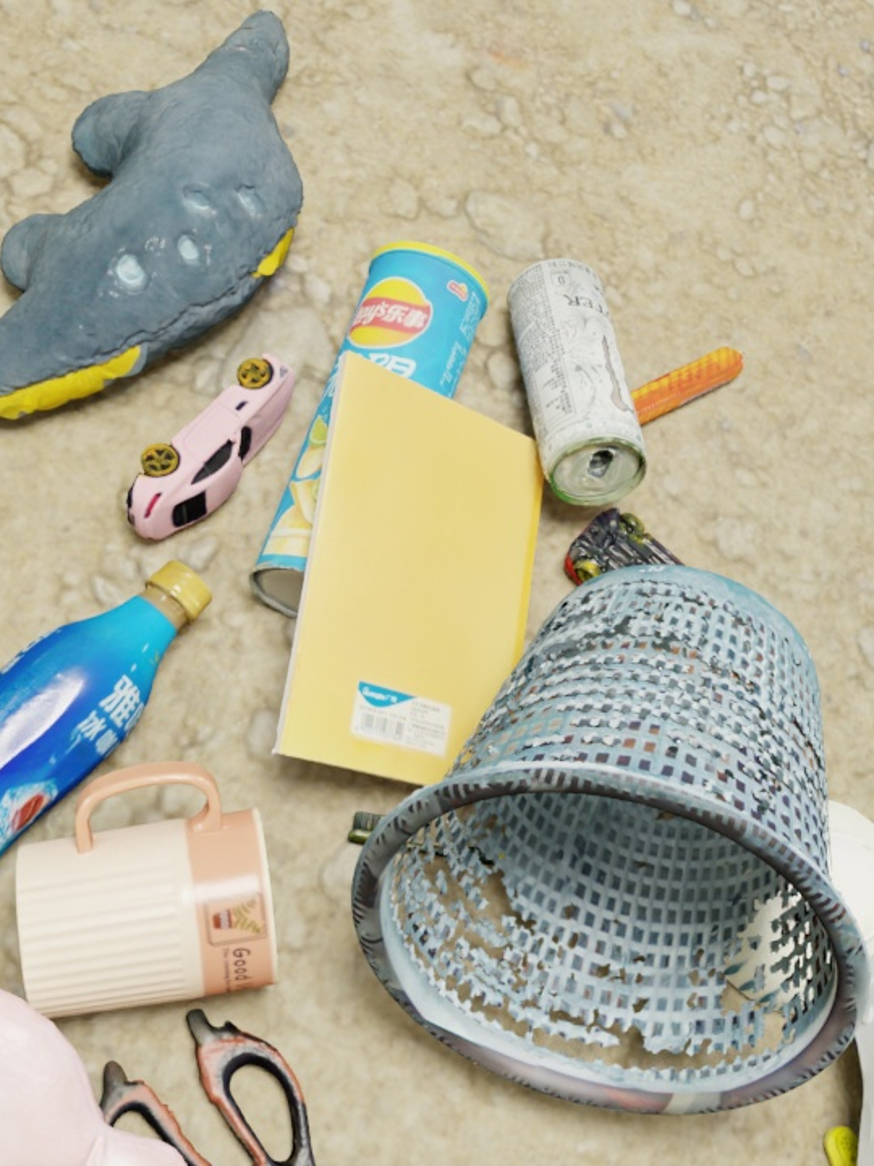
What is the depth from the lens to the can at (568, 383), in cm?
84.6
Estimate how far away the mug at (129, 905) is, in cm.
67.6
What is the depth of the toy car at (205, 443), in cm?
78.6
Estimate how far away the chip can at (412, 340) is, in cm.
80.9
